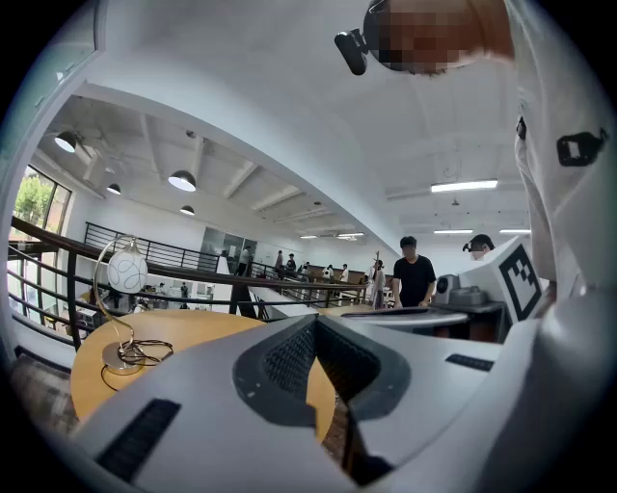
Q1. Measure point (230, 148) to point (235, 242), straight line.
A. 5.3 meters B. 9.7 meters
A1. A

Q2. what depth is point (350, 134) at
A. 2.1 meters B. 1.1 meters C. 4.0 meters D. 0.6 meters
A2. A

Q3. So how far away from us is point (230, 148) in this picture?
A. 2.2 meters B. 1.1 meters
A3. B

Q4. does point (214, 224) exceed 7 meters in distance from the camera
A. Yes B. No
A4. B

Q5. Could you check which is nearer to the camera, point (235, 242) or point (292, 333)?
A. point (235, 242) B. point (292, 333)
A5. B

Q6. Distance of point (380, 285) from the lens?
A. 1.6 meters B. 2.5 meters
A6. B

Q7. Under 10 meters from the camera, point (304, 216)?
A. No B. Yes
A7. B

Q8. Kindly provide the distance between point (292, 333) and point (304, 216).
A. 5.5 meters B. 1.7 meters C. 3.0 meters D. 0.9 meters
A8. A

